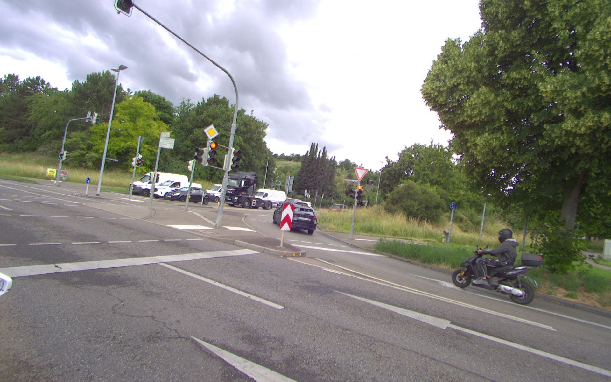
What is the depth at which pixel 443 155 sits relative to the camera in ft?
114

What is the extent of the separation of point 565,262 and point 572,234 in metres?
0.92

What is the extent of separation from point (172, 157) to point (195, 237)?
51001 mm

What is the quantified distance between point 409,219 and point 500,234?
28.6ft

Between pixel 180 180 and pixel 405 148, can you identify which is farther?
pixel 405 148

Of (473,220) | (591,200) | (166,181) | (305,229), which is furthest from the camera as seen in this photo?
(166,181)

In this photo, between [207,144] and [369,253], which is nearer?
[369,253]

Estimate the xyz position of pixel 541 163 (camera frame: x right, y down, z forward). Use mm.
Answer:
(7151, -1061, 9585)

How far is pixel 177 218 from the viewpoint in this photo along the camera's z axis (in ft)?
45.3

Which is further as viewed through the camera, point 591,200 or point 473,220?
point 473,220

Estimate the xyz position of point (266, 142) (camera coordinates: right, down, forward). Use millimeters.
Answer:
(-8145, -10955, 62718)

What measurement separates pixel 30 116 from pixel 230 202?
47909 millimetres

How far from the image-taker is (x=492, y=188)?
11903 mm

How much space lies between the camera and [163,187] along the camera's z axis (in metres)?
29.8

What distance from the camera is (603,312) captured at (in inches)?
307

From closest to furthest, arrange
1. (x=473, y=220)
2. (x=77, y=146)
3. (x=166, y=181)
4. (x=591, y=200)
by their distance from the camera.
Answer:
(x=591, y=200) → (x=473, y=220) → (x=166, y=181) → (x=77, y=146)

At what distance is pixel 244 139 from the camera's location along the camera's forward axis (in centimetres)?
6089

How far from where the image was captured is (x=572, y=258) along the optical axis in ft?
32.3

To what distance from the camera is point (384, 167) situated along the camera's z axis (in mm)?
44953

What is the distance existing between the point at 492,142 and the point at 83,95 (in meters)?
55.6

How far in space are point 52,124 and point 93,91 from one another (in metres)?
10.4

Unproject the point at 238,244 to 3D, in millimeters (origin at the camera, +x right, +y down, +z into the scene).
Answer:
(-1958, 1245, 9038)

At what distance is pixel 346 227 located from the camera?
22658mm
